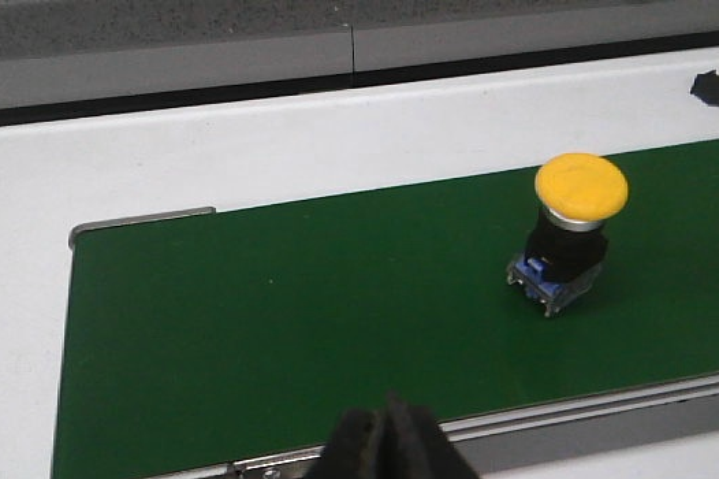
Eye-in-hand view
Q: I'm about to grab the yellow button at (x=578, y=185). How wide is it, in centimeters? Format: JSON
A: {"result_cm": 3.6}
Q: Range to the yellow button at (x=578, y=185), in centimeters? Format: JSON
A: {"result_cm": 27.6}
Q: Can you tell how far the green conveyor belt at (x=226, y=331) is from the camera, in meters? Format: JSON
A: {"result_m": 0.329}
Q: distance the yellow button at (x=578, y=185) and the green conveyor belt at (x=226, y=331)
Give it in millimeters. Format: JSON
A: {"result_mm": 177}
